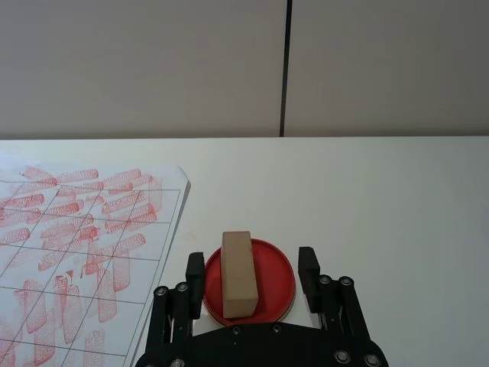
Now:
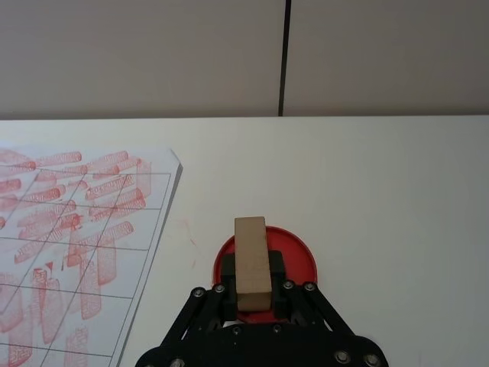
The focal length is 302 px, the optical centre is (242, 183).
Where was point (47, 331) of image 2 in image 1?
[68, 332]
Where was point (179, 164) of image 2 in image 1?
[188, 181]
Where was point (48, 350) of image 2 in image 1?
[69, 349]
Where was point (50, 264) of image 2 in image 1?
[70, 272]
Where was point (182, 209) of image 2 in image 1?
[190, 222]
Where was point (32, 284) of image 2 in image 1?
[54, 289]
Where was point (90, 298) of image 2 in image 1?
[106, 303]
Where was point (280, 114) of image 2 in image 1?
[281, 134]
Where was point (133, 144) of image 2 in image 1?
[145, 163]
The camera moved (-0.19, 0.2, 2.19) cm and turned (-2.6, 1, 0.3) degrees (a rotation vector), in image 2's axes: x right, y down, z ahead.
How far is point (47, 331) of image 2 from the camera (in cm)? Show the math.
In image 1: (68, 332)
Lens distortion: small
With the camera's turn undone = (68, 332) rotated by (2.6, -1, -0.3) degrees = (65, 318)
Disparity in x = 65 − 47 = 18 px
Pixels from centre = 65 − 242 = -177 px
Depth = (focal length × move right − pixels from centre × move ahead) ÷ disparity = (302 × (-0.19) − (-177) × 2.19) ÷ 18 = (-57.38 − (-387.63)) ÷ 18 = 330.25 ÷ 18 = 18.3 cm
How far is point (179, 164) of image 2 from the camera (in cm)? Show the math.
In image 1: (188, 181)
Lens distortion: small
With the camera's turn undone = (188, 181) rotated by (2.6, -1, -0.3) degrees = (182, 168)
Disparity in y = 168 − 164 = 4 px, too small to triangulate
Depth by eye ≈ 26.5 cm
